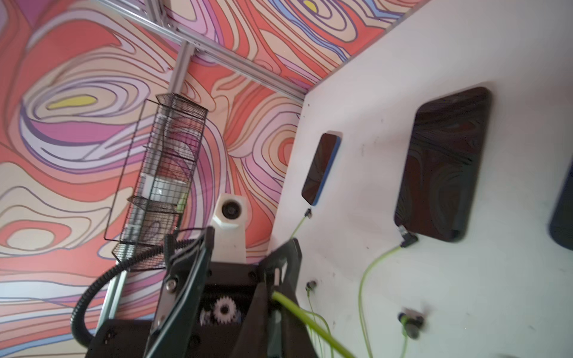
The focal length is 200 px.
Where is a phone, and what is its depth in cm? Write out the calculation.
Pixel: (329, 143)
Edge pixels: (307, 201), (332, 134)
Apparent span = sqrt((332 - 307)^2 + (201 - 134)^2) = 72 px
True span ≈ 14.9 cm
Distance from the camera = focal length * true span / apparent span = 200 * 14.9 / 72 = 41.4 cm
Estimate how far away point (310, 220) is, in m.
0.442
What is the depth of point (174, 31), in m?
0.556
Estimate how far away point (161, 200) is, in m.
0.457
